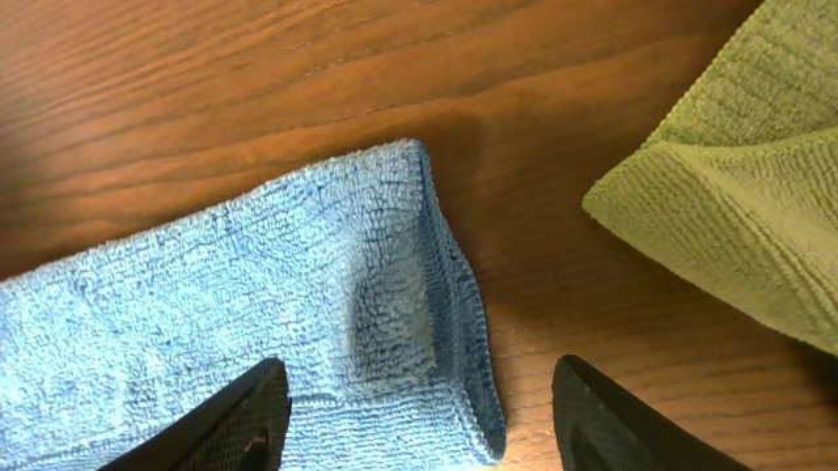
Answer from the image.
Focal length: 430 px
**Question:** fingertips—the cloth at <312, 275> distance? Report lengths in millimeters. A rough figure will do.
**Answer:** The gap from the gripper tips to the cloth at <312, 275> is around 59 millimetres.

